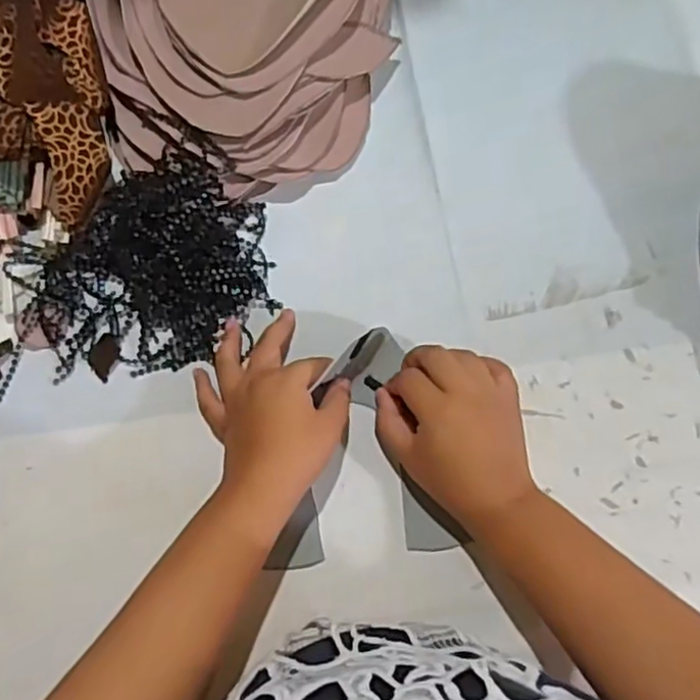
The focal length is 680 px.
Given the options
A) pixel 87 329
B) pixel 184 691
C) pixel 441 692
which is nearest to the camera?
pixel 441 692

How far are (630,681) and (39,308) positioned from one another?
0.433m

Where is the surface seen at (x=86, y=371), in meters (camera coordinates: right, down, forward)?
(-0.190, 0.016, 0.472)

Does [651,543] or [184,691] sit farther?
[651,543]

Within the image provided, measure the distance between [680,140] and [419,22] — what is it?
22.3cm

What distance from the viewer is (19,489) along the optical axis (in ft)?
1.468

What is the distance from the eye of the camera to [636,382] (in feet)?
1.646

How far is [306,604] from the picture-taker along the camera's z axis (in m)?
0.436

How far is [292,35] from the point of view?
48.9cm

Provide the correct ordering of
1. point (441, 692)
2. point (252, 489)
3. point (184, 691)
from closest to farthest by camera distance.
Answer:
point (441, 692)
point (184, 691)
point (252, 489)

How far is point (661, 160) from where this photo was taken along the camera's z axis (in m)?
0.552

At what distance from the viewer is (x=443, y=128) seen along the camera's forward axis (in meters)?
0.545

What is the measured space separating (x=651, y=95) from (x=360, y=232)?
25.9 cm

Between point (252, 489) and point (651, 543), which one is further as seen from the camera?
point (651, 543)

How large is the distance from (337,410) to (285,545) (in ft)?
0.322

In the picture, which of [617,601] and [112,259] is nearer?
[617,601]

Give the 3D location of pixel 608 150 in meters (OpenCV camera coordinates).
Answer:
(0.197, -0.154, 0.552)

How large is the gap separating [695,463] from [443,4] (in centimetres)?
40.3

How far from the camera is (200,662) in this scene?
0.332 meters

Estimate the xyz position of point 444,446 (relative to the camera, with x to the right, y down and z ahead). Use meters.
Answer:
(0.055, 0.058, 0.419)

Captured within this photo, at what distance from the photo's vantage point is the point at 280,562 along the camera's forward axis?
1.484ft

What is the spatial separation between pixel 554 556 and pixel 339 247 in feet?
0.839

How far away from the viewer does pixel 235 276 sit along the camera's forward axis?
19.01 inches
